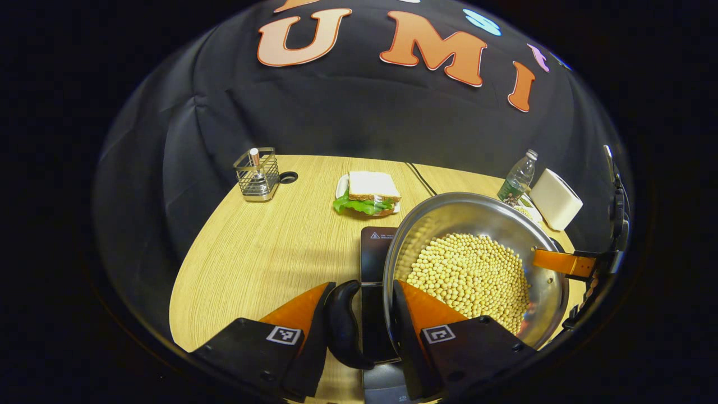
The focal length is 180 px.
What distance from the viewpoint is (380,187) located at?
325 mm

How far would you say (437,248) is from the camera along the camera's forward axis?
0.17m

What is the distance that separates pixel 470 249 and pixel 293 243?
23.4 cm

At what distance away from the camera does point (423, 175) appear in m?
0.43

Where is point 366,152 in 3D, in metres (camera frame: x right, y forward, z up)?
(0.027, 0.565, 0.197)

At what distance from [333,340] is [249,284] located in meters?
0.16

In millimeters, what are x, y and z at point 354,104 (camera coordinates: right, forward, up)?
(-9, 445, 331)

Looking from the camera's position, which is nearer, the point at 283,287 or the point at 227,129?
the point at 283,287

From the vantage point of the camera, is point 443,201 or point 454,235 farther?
point 454,235

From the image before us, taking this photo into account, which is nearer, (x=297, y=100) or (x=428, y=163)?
(x=297, y=100)

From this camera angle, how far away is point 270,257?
0.21 meters

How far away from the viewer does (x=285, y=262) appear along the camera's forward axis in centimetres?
21.5

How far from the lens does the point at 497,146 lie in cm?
50.6

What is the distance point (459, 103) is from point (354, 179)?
454mm

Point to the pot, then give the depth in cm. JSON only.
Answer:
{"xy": [477, 264], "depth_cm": 15.9}

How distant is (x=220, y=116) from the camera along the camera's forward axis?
1.426ft

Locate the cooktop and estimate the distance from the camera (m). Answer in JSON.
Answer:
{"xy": [377, 252], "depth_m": 0.192}

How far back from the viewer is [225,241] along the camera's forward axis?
215 mm

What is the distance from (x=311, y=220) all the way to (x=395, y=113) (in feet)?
1.39
